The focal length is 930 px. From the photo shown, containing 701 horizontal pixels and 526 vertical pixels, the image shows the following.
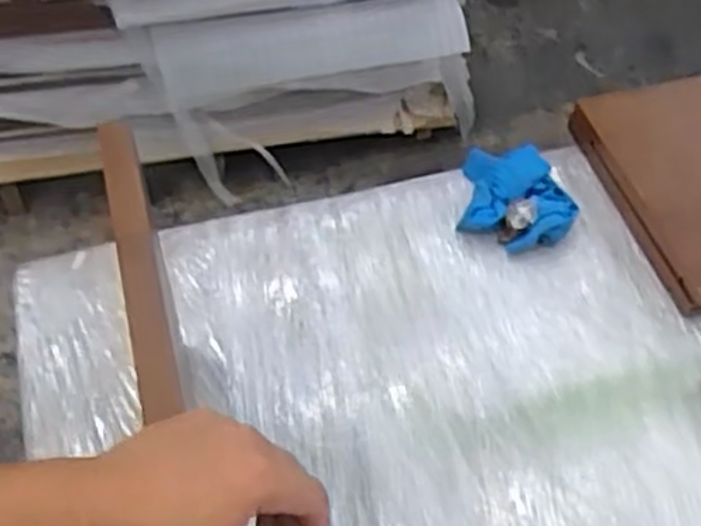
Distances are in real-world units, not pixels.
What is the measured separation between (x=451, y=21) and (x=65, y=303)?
4.405 feet

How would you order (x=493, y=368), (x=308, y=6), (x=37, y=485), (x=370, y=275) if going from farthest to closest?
(x=308, y=6) → (x=370, y=275) → (x=493, y=368) → (x=37, y=485)

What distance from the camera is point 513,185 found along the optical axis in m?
1.118

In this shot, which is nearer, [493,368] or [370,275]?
[493,368]

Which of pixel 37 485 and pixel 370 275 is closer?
pixel 37 485

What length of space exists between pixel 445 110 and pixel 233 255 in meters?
1.258

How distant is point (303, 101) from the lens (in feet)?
7.211

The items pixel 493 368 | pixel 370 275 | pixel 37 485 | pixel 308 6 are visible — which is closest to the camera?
pixel 37 485

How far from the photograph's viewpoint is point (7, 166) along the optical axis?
2193 millimetres

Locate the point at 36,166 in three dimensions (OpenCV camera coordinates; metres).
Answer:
(-0.730, -0.225, 2.177)

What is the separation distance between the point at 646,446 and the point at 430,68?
4.587 ft

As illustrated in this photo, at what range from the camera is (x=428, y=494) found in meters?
0.910

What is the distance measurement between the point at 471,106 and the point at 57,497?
1.891 meters

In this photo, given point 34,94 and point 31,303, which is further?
point 34,94

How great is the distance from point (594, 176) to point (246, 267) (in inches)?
18.34

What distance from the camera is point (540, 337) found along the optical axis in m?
1.024

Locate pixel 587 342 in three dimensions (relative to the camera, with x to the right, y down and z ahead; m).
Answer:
(0.262, 0.088, 1.020)

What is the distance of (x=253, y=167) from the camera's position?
7.332 ft

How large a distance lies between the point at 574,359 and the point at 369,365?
225 mm

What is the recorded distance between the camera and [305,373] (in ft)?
3.299

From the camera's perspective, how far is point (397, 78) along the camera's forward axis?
7.175 ft

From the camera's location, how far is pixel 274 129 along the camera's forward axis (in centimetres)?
222.7

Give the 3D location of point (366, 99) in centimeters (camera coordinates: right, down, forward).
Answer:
(3.9, -39.1, 221.9)
